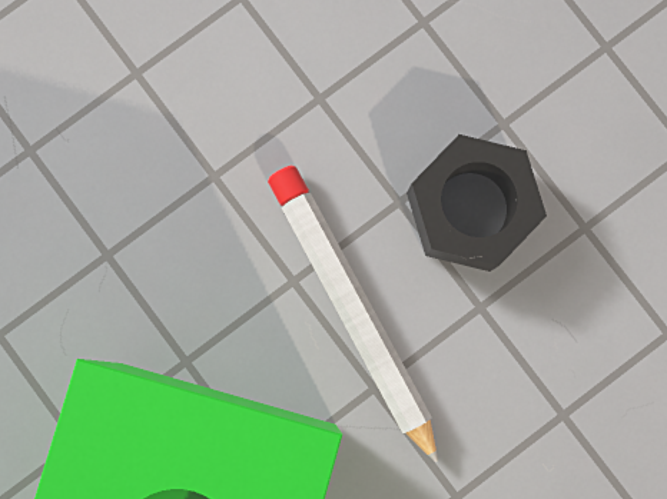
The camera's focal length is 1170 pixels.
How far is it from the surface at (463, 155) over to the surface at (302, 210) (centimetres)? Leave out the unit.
6

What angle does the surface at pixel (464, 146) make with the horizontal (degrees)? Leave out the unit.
0

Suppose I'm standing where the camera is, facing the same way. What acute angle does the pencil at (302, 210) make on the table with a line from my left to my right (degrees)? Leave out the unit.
62

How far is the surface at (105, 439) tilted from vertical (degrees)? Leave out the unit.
90

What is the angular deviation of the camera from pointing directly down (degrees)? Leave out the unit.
7

